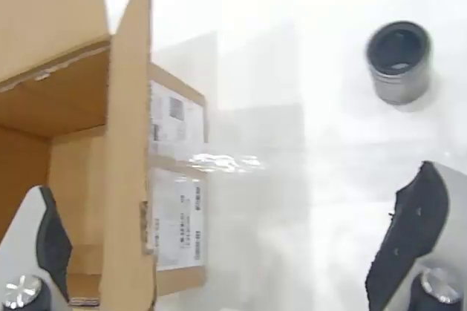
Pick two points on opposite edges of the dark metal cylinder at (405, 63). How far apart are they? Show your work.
True size ≈ 4.7 cm
Edge pixels: (368, 63), (430, 63)
Size in the image = 430 − 368 = 62 px
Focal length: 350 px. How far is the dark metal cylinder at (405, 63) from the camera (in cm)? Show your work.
Distance = focal length × true size ÷ size in the image = 350 × 4.7 ÷ 62 = 26.5 cm
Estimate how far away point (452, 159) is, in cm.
30.8
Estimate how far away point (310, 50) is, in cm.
40.0
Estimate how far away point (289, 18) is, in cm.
41.9
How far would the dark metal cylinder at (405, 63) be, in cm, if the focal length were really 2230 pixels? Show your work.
Distance = focal length × true size ÷ size in the image = 2230 × 4.7 ÷ 62 = 169.0 cm
